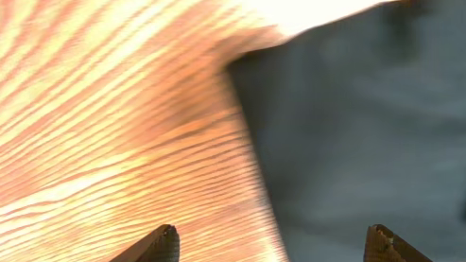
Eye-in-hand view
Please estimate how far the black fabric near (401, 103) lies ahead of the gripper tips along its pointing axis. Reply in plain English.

133 millimetres ahead.

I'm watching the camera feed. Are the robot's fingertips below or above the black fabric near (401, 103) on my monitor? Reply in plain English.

The robot's fingertips appear below the black fabric near (401, 103) in the photo.

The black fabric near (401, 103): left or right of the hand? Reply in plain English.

Confirmed: right.

